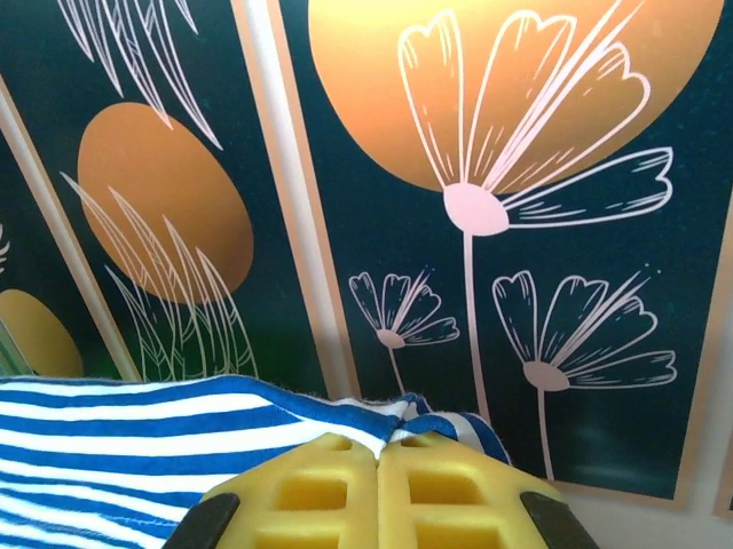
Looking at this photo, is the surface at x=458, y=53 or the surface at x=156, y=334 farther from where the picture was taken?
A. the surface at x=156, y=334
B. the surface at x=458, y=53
A
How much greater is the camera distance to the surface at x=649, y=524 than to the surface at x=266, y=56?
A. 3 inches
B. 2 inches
A
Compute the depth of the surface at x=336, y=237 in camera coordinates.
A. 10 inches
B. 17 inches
B
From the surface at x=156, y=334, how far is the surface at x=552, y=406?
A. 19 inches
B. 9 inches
A
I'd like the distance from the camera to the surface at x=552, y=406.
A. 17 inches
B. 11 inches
A
